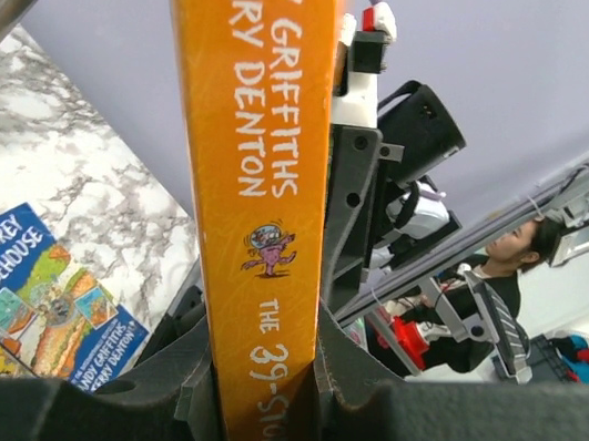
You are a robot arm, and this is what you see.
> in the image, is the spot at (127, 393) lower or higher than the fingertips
The spot at (127, 393) is lower in the image.
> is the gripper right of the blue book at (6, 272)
Yes
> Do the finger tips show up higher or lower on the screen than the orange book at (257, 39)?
The finger tips are lower in the camera image.
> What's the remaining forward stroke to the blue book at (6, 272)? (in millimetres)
About 165 millimetres.
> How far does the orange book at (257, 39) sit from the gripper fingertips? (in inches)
About 4.0 inches straight-line.
